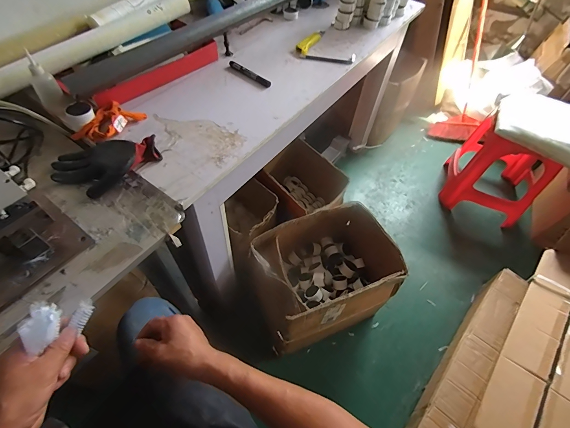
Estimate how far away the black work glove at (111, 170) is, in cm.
60.5
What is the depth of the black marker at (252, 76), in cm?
81.7
